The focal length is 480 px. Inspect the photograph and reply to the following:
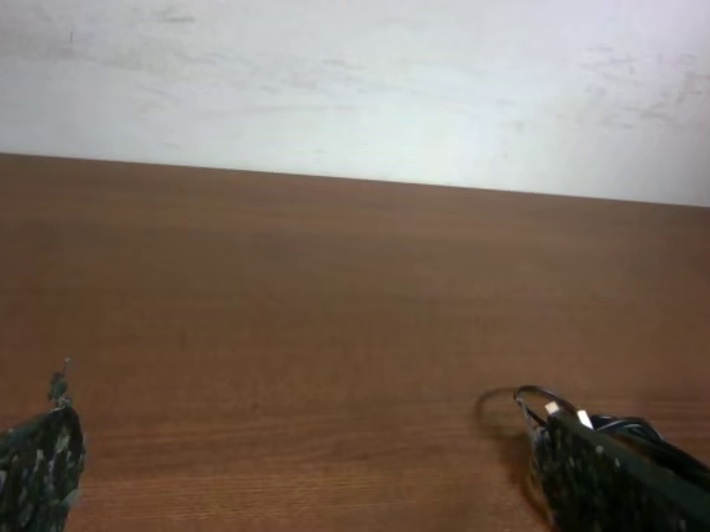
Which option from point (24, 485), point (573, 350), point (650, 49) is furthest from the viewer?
point (650, 49)

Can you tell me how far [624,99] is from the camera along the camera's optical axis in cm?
68.2

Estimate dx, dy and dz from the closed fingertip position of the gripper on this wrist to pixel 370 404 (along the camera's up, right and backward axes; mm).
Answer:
(-64, 18, -246)

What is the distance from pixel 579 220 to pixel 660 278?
131 millimetres

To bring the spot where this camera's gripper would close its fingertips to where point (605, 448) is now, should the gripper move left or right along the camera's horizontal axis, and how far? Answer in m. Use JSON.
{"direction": "right", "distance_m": 0.048}

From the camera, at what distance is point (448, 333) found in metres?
0.424

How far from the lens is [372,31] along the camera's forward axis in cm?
56.0

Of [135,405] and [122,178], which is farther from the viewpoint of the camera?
[122,178]

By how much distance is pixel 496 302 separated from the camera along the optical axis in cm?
47.8

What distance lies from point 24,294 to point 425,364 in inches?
12.63

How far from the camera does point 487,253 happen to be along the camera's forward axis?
554mm

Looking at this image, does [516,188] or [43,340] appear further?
[516,188]

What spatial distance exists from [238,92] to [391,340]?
14.08 inches

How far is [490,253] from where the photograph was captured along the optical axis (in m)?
0.555

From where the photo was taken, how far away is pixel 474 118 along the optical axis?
65.0 centimetres

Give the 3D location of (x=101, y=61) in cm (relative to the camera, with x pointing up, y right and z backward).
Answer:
(22.9, -28.3, -51.4)

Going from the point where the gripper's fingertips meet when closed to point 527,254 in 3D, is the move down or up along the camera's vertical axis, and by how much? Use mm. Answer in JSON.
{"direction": "up", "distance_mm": 47}

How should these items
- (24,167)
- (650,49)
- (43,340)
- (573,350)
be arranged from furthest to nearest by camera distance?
(650,49) > (24,167) > (573,350) > (43,340)

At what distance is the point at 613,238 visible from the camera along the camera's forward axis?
2.145ft

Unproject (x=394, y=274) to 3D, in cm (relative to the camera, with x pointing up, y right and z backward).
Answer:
(-0.8, 3.8, -48.2)

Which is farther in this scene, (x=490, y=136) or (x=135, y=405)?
(x=490, y=136)

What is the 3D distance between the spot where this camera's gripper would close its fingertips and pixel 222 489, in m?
0.207

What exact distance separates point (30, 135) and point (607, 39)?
2.365ft

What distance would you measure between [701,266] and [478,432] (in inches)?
18.76

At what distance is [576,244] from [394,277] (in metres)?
0.278

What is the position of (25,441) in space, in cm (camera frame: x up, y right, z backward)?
(-2.8, -5.3, -7.3)

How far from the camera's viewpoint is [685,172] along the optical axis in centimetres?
77.8
